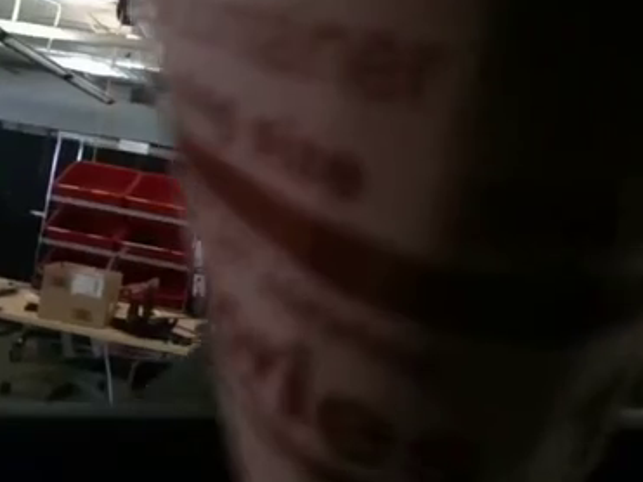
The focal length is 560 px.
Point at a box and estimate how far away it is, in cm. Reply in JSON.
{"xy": [80, 286], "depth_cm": 267.5}
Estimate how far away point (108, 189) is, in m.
4.545
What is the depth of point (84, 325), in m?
2.653
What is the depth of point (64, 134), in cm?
462.2
